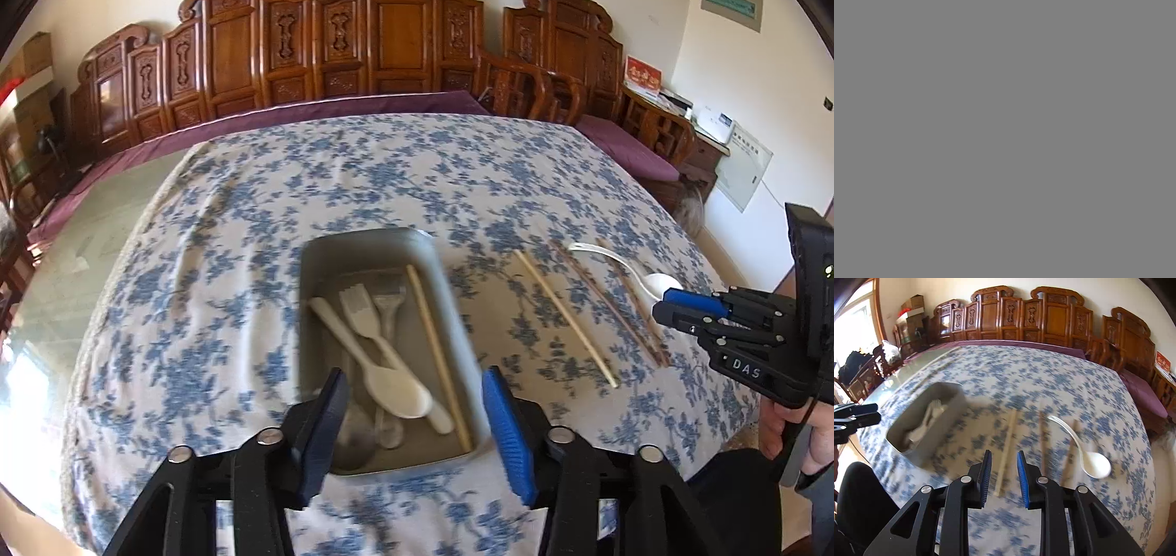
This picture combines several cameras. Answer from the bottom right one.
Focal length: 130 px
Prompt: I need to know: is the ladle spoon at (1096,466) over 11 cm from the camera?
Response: Yep.

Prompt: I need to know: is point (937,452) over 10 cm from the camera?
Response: Yep.

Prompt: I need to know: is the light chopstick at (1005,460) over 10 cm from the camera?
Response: Yep.

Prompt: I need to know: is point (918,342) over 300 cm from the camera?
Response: Nope.

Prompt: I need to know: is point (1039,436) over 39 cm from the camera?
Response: Nope.

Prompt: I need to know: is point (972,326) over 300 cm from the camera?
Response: Nope.

